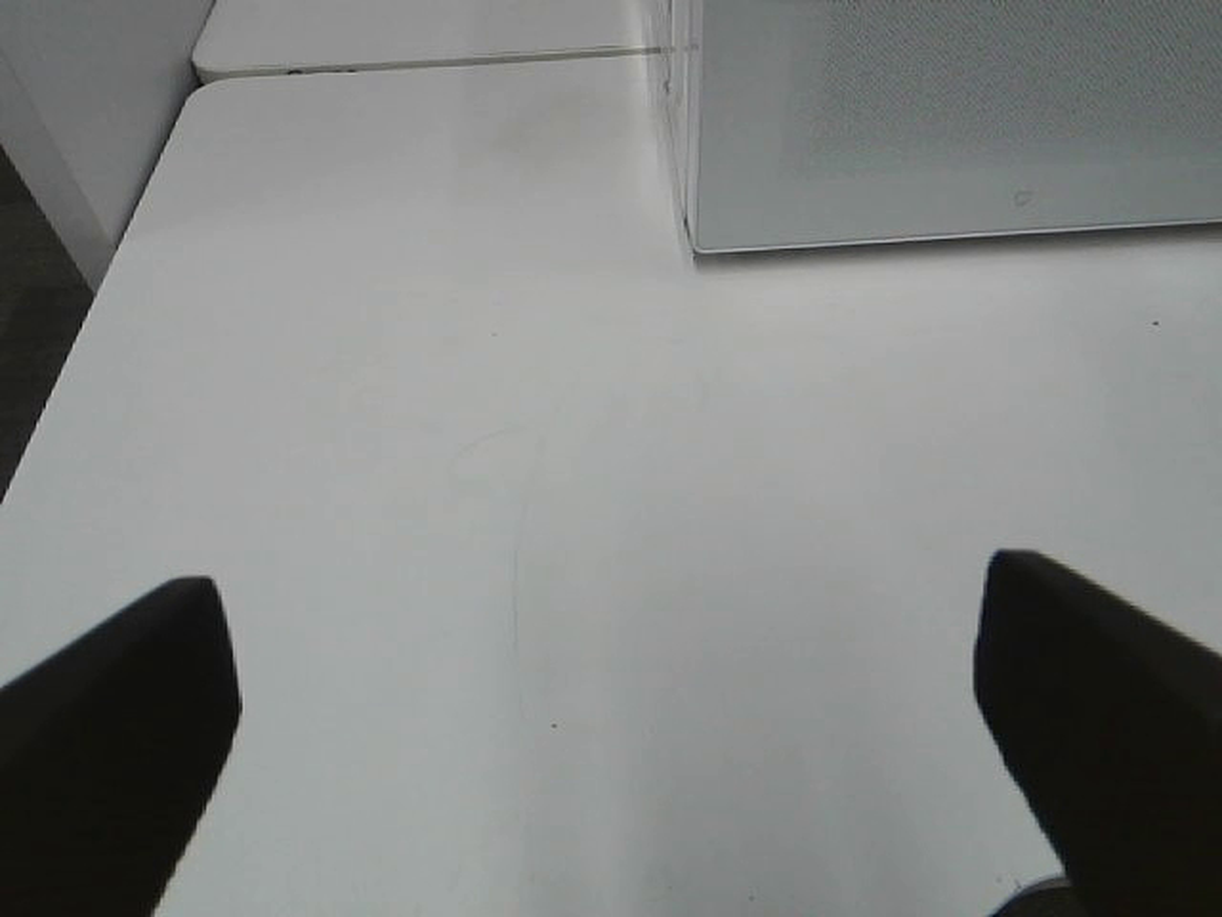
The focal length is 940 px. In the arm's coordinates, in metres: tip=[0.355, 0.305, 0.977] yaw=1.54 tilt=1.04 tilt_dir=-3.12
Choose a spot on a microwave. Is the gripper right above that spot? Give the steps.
Microwave: pixel (833, 123)
Going straight down, the gripper lands: below the picture
Offset right in the picture: about 0.100 m
Offset up in the picture: about 0.352 m
Picture right, in the arm's axes = (cos(yaw), sin(yaw)) = (cos(1.54), sin(1.54)) = (0.031, 1.000)
Picture up, in the arm's axes = (-sin(yaw), cos(yaw)) = (-1.000, 0.031)
Move = offset right * picture right + offset up * picture up = 0.100 * (0.031, 1.000) + 0.352 * (-1.000, 0.031) = (-0.349, 0.111) m
Goal = tip + move = (0.355, 0.305) + (-0.349, 0.111) = (0.006, 0.416) m
Distance to move = sqrt((-0.349)^2 + 0.111^2) = 0.366 m
Lined up (within 0.02 m)? 0.366 >= 0.02, so no
